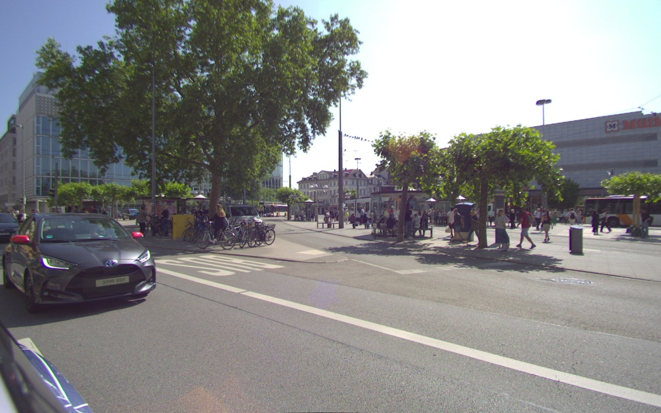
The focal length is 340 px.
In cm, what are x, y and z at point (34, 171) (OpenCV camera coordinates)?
(-6020, -678, 7121)

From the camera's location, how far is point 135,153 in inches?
956

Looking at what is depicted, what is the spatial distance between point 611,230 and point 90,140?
37381mm

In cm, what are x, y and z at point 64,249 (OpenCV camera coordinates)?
(-435, 72, 573)

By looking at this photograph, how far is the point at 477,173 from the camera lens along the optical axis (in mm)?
13685

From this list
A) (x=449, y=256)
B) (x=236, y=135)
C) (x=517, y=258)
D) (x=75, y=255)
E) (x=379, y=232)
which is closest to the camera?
(x=75, y=255)

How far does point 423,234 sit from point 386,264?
440 inches

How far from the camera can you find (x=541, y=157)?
11917 mm

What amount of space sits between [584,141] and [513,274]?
57919 mm

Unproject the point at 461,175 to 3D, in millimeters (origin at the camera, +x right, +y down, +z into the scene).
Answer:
(6587, -1421, 16682)

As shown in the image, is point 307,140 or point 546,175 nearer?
point 546,175

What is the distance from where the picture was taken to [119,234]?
7287 mm

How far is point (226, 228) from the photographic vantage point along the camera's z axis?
1382cm

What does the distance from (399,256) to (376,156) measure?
24.1 feet

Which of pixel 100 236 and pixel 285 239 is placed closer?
pixel 100 236

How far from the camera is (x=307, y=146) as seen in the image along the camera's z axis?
2815 cm

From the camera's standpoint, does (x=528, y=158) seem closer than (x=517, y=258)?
No

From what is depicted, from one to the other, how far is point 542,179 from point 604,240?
11772 mm

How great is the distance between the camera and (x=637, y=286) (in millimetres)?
7292

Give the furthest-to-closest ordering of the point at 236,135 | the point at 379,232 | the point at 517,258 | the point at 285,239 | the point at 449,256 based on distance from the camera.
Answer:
the point at 236,135
the point at 379,232
the point at 285,239
the point at 449,256
the point at 517,258

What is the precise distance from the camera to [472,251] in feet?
45.8

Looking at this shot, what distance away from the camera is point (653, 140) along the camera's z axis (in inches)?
1921

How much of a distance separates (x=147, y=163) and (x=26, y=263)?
847 inches
